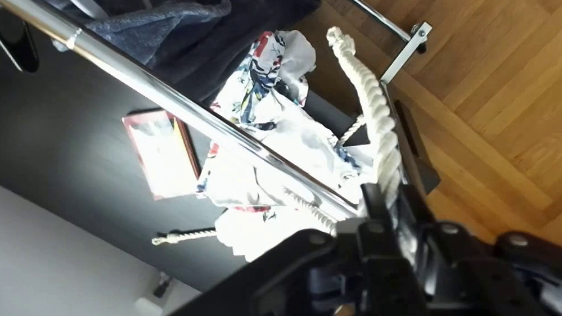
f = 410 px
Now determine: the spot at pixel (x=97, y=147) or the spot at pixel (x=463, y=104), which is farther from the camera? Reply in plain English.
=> It's the spot at pixel (x=463, y=104).
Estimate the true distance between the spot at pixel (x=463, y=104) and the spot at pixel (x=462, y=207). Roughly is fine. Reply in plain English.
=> It's about 36 cm.
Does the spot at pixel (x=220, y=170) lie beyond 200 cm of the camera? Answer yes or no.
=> no
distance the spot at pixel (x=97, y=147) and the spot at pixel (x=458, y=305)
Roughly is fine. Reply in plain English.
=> 82 cm or so.
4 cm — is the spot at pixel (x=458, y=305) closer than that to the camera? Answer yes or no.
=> no
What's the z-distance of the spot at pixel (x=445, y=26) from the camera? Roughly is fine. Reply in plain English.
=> The spot at pixel (x=445, y=26) sits about 112 cm away.
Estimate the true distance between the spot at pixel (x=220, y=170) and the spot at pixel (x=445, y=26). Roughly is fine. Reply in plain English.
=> 79 cm or so.
